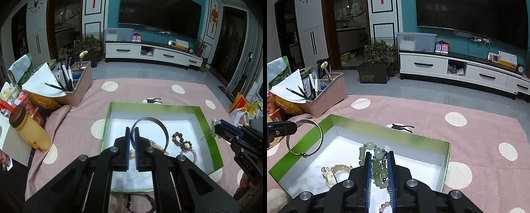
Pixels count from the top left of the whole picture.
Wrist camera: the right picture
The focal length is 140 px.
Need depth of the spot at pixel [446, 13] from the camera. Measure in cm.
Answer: ~149.4 centimeters
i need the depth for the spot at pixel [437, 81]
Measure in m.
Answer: ~1.809 meters
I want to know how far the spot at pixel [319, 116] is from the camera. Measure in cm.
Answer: ~43.4 centimeters
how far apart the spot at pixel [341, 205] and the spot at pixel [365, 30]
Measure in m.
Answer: ~4.181 meters
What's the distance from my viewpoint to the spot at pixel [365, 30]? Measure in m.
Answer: ~3.527 meters
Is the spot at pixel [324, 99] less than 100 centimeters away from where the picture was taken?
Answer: yes
